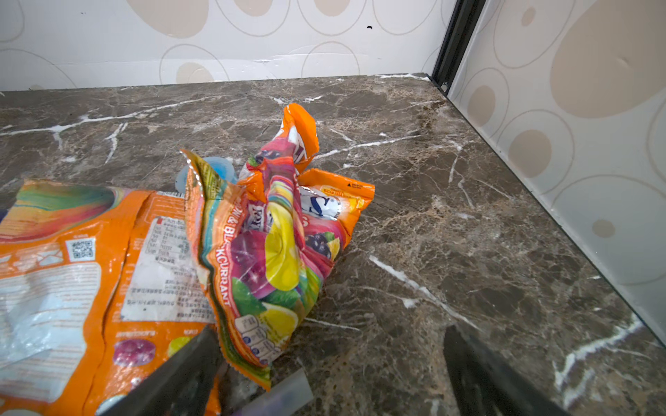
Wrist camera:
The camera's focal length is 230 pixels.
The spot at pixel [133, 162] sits 242 mm from the camera.
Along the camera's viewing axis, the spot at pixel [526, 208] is 222 mm out.
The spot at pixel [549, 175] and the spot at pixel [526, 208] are 107 mm apart.
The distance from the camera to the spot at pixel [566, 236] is 205 mm.
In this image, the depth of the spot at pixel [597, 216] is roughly 242 mm.
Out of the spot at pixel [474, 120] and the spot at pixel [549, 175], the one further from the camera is the spot at pixel [474, 120].
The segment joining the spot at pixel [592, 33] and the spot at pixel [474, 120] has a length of 163 mm.
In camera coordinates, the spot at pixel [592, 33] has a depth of 231 mm.
